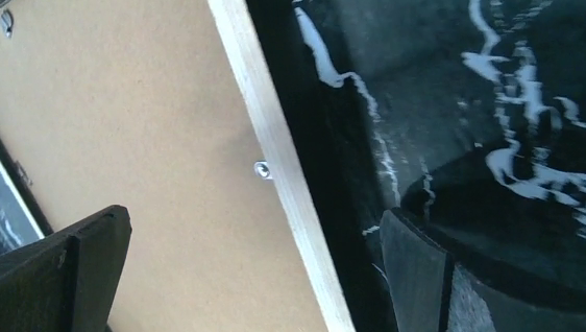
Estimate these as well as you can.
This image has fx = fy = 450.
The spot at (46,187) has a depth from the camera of 35 centimetres.
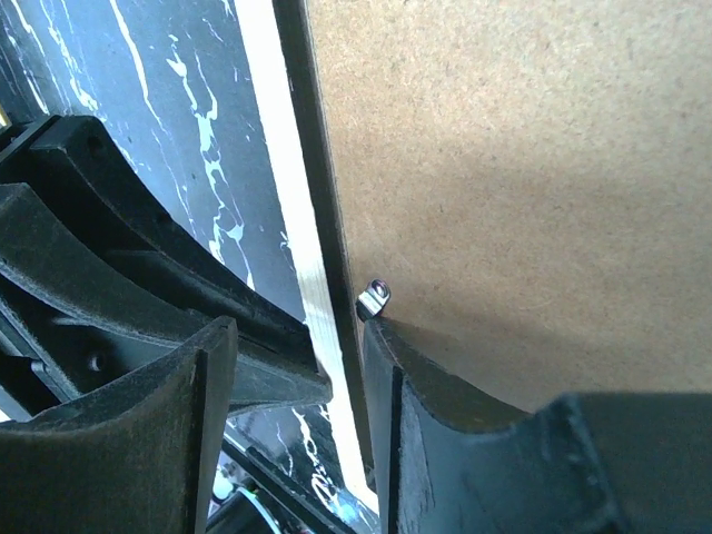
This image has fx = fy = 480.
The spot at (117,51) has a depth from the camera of 21 centimetres.
